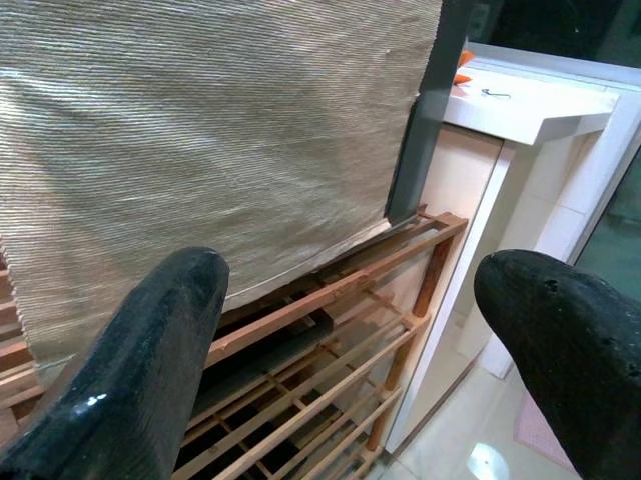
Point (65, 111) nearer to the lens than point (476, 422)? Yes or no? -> Yes
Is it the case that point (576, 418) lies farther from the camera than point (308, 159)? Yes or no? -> No
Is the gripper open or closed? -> The gripper is open.
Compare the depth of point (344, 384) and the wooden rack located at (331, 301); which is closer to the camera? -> The wooden rack located at (331, 301) is closest.
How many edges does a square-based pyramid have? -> A square-based pyramid has eight edges.
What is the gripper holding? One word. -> Nothing
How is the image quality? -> Indoor lighting, slightly soft and grainy
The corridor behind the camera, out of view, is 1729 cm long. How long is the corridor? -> The corridor is 1729 cm long.
